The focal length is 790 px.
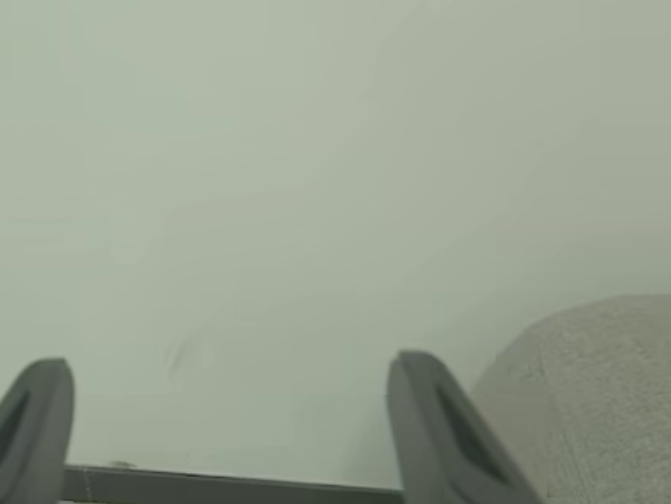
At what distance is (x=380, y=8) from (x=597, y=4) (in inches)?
4.87

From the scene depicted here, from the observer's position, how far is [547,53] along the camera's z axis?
1.734 ft

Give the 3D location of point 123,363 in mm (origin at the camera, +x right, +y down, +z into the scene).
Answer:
(-177, 93, 649)

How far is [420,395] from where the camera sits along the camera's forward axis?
3.74 inches

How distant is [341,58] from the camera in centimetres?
53.0

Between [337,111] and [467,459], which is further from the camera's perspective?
[337,111]

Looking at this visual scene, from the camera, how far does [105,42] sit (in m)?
0.525

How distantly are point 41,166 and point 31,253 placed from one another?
2.99 inches

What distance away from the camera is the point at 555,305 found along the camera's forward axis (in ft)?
2.012

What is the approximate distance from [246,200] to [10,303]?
0.221m

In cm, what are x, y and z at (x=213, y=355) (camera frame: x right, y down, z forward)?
(-9.9, 8.4, 64.3)

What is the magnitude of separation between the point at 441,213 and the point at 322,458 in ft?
0.814

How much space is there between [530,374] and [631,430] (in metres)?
0.077

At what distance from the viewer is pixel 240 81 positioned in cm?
53.6

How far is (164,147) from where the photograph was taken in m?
0.559

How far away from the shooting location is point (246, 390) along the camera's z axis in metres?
0.659

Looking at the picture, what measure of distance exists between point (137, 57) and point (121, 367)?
261mm

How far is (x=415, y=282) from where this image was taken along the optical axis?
60.7 centimetres

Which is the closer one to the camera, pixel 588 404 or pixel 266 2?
pixel 588 404

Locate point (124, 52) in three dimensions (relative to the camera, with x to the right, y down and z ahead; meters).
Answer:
(-0.139, -0.132, 0.529)

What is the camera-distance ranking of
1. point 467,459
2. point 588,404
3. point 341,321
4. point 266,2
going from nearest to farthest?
point 467,459 < point 588,404 < point 266,2 < point 341,321

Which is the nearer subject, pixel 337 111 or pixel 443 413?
pixel 443 413

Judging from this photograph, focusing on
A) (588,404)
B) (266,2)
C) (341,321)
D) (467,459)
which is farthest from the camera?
(341,321)
